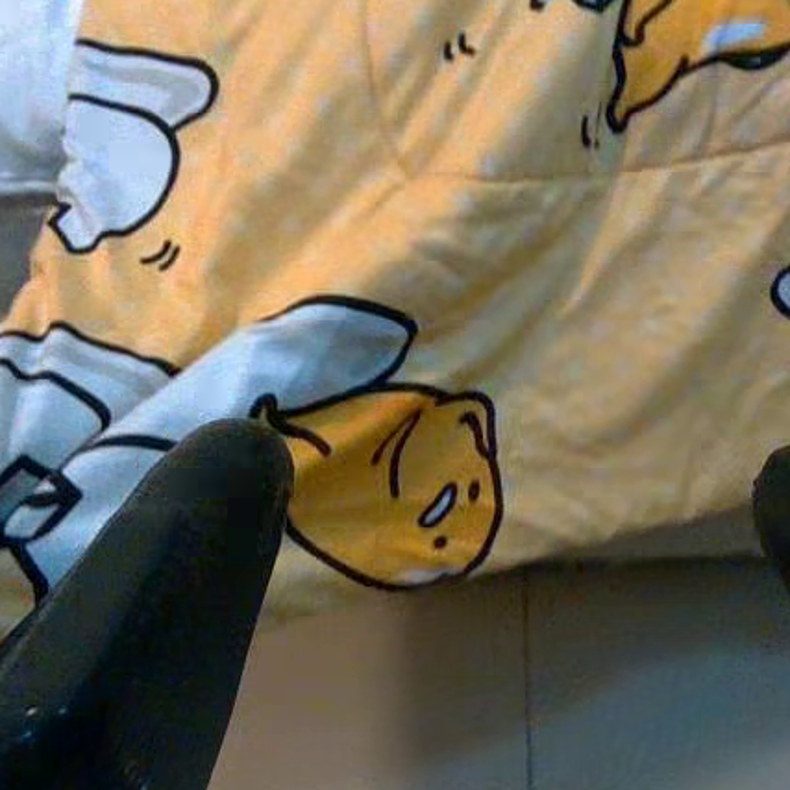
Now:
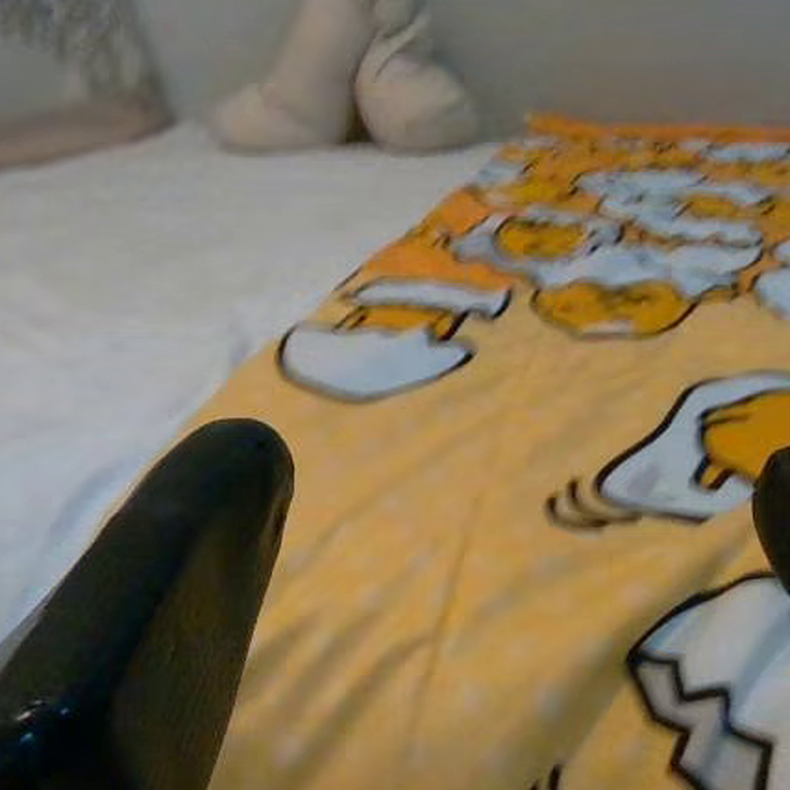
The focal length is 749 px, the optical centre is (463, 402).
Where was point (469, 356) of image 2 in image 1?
out of view
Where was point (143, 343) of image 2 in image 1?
out of view
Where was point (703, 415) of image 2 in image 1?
out of view
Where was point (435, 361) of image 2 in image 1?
out of view
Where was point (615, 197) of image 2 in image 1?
out of view
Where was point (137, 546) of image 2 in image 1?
on the gripper
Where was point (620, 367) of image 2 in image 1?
out of view
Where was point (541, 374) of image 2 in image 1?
out of view
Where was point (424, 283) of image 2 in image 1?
out of view
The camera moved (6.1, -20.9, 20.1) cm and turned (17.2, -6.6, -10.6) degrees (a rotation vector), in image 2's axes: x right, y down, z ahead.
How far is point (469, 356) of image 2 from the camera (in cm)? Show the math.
Same point in image 1: out of view, so can't triangulate
Depth ≈ 52.0 cm
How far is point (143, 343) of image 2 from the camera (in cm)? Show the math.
Same point in image 1: out of view, so can't triangulate
Depth ≈ 60.2 cm
